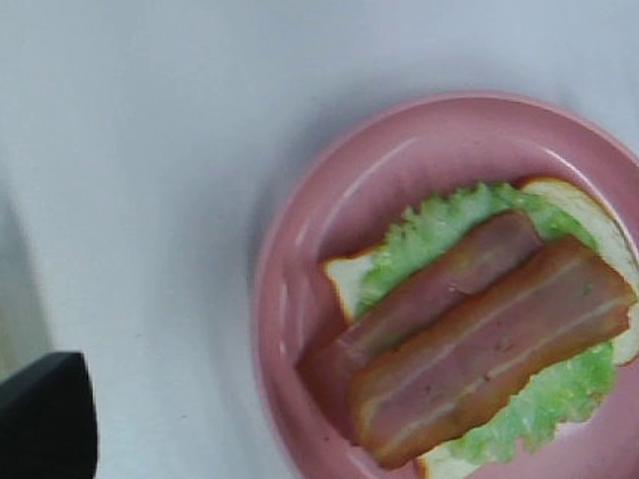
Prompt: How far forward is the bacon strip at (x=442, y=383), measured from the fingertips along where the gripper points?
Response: approx. 15.4 cm

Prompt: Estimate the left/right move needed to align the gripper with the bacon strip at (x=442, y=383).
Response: 3.0 cm right

